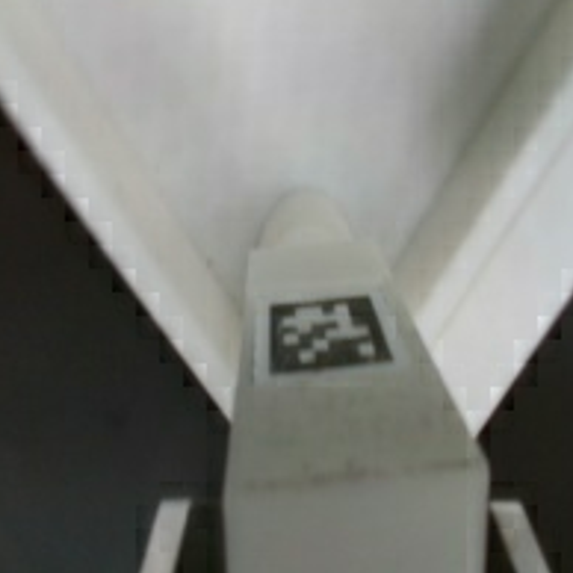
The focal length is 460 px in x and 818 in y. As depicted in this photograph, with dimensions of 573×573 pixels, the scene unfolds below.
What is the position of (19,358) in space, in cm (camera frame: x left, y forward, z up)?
(8.7, 15.6, -1.3)

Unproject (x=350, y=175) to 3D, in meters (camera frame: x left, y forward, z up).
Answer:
(-0.020, 0.144, 0.019)

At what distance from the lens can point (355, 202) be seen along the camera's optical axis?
0.146 m

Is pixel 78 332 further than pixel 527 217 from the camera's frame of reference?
Yes

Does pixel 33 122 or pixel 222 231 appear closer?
pixel 33 122

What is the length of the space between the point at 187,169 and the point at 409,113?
0.223ft

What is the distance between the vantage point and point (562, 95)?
0.115 m

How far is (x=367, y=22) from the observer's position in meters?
0.135

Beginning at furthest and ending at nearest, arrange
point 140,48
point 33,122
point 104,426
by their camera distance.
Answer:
point 104,426 → point 140,48 → point 33,122

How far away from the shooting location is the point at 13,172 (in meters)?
0.144

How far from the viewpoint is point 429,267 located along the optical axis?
130 mm

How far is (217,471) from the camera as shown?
165 millimetres

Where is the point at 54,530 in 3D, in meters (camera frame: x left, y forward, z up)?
(0.082, 0.169, -0.048)

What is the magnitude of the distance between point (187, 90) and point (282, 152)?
2.9 centimetres

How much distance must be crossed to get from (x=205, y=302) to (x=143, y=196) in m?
0.024

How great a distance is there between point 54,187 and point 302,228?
0.077 m

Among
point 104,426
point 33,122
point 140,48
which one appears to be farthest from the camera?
point 104,426

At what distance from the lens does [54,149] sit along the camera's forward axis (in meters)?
0.114

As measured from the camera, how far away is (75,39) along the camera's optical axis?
0.135 m

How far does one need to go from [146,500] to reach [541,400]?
0.140 meters

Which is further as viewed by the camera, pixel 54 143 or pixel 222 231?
pixel 222 231

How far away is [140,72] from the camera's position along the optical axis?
0.450ft
